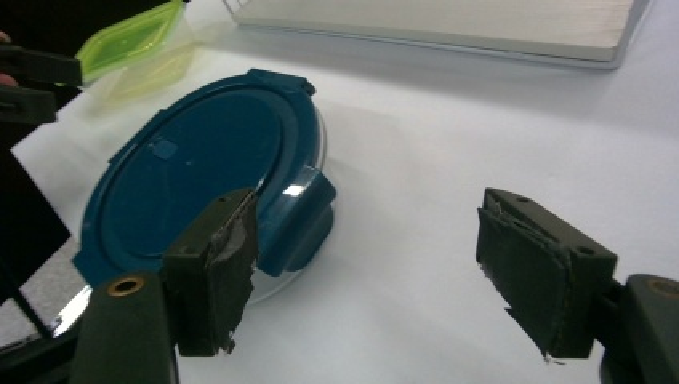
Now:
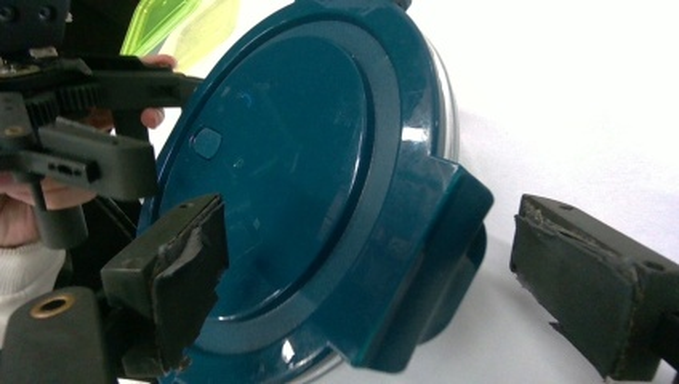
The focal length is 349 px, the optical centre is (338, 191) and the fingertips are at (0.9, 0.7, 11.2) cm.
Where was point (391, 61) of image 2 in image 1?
[297, 120]
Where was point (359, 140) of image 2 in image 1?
[272, 157]
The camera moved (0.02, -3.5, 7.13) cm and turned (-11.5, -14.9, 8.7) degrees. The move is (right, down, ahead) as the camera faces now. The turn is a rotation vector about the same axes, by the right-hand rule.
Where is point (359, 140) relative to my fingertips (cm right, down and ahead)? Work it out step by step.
Match in image 1: (272, 157)
Lens distortion: small
Corrected for the turn = (272, 157) rotated by (11.5, 14.9, -8.7) degrees = (353, 89)
Disparity in y = 89 − 140 = -51 px
Pixels from centre = 89 − 191 = -102 px
Depth = (focal length × move down − pixels from centre × move ahead) / disparity = (349 × (-3.5) − (-102) × 7.13) / (-51) = (-1221.5 − (-727.26)) / (-51) = -494.24 / (-51) = 9.7 cm
Right of the camera = (x − centre x) × depth / focal length = (359 − 338) × 9.7 / 349 = 0.6 cm
Down from the camera = (y − centre y) × depth / focal length = (140 − 191) × 9.7 / 349 = -1.4 cm
From the fingertips = (right, down, depth) − fingertips = (0.6, -1.4, 9.7) − (0.9, 0.7, 11.2) = (-0.3, -2.1, -1.5) cm
If I closed now, would that point be between the fingertips? no
